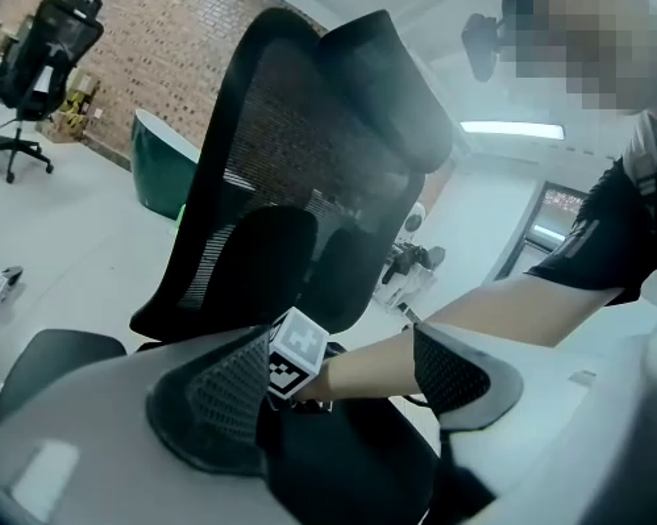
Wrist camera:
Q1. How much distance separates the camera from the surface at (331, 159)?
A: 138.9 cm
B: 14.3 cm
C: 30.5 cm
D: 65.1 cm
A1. C

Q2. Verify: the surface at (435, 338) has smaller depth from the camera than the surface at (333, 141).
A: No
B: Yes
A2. B

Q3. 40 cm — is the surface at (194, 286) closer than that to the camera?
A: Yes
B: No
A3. A

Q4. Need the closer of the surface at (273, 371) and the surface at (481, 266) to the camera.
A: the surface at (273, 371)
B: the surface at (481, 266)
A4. A

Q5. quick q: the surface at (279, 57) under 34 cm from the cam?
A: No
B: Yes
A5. B

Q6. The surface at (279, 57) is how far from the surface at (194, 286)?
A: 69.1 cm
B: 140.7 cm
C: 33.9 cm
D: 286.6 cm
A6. C

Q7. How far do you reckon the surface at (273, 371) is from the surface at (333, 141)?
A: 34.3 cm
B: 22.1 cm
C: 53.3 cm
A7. A

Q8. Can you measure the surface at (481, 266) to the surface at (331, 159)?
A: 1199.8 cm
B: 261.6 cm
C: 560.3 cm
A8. B

